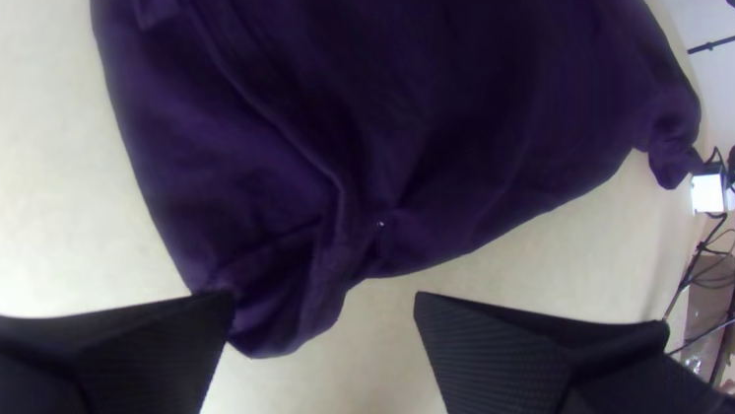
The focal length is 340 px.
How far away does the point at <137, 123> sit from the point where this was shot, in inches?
I'd estimate 5 inches.

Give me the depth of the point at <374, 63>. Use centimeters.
The depth is 16 centimeters.

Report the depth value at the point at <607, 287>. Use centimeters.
Its depth is about 23 centimeters.

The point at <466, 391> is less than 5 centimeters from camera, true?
No.

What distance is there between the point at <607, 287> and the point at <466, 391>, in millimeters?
About 239 millimeters, straight-line.

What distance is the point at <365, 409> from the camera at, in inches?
Estimated at 6 inches.

